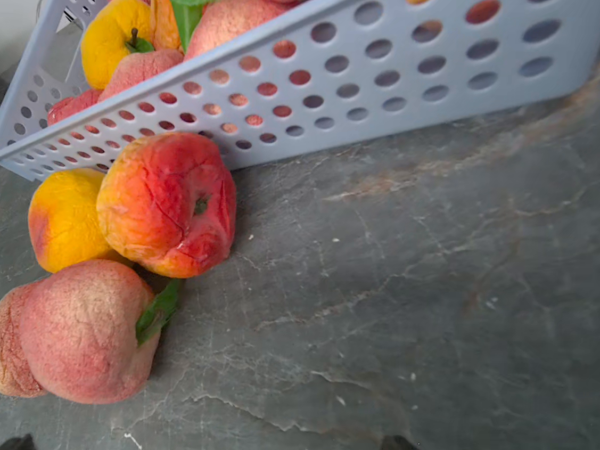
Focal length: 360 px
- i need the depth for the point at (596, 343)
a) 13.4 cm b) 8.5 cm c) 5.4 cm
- a
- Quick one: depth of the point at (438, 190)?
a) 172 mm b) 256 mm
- a
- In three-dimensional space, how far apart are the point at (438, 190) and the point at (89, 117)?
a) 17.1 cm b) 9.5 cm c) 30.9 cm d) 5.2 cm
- a
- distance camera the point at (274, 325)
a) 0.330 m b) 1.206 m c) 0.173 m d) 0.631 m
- c
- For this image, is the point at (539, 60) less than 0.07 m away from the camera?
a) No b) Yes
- a
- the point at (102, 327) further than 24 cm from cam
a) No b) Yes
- a
